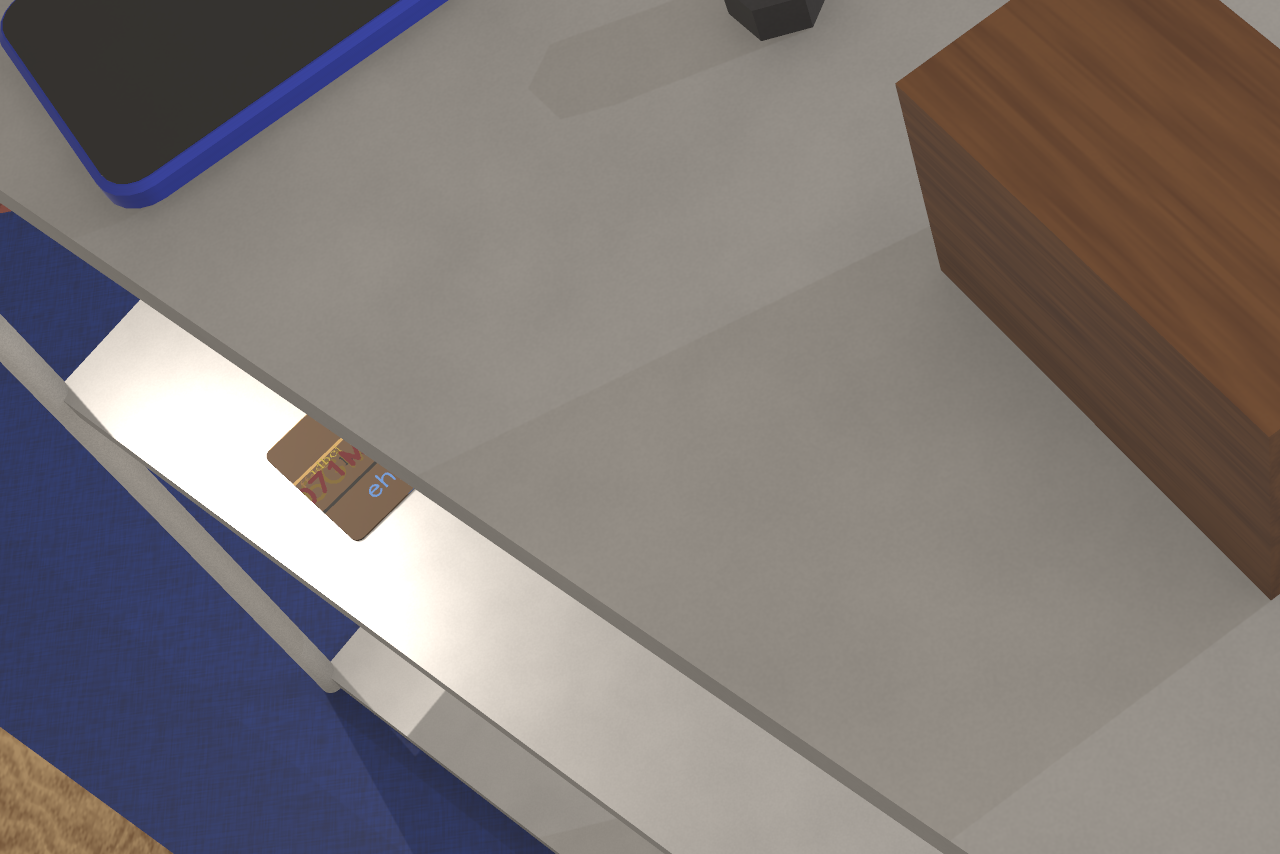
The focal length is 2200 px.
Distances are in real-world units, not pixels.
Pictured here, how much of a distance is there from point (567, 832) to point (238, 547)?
0.24m

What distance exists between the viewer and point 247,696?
105.1 centimetres

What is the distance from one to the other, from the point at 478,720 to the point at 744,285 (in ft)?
1.97

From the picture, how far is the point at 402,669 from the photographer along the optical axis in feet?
3.35

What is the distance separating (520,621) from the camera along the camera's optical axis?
712 mm

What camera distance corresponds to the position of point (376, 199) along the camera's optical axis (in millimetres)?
463

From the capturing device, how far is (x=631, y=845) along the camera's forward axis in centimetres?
95.2

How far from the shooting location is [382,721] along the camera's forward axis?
1026mm

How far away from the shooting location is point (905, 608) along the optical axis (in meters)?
0.39

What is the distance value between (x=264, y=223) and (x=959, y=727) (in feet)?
0.62

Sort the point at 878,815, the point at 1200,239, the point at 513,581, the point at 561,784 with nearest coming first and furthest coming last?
the point at 1200,239 < the point at 878,815 < the point at 513,581 < the point at 561,784

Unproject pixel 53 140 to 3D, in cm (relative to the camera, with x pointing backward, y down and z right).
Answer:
(-49.5, -6.5, -13.2)

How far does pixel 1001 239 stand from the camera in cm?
37.4

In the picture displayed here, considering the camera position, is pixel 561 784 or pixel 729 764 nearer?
pixel 729 764

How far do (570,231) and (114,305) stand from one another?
31.13 inches

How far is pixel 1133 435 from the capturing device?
380 millimetres

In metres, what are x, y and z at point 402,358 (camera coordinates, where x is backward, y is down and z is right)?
(-0.442, -0.014, -0.048)

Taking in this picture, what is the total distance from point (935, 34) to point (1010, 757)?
0.512 feet

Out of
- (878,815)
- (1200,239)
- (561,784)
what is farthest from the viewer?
(561,784)

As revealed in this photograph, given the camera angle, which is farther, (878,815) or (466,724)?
(466,724)

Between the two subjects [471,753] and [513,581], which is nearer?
[513,581]

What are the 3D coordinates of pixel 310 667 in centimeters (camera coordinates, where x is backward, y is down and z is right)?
(-101.4, 11.1, -15.2)

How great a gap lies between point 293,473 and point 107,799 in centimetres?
35.0
